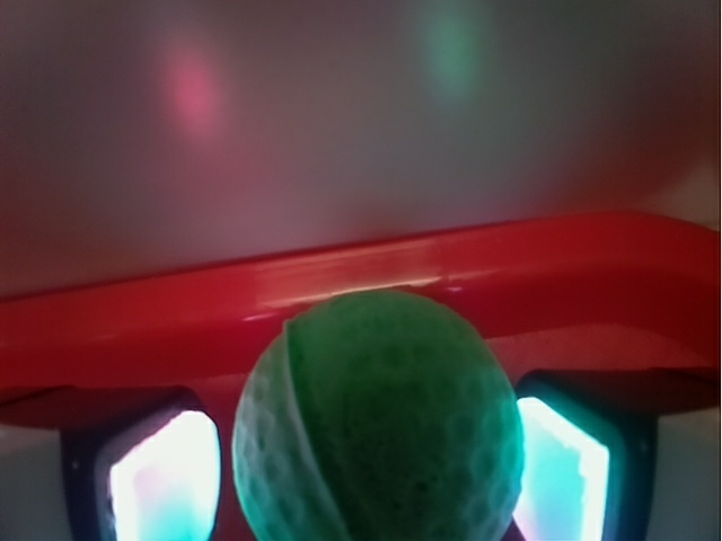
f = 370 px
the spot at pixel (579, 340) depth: 7.7 cm.
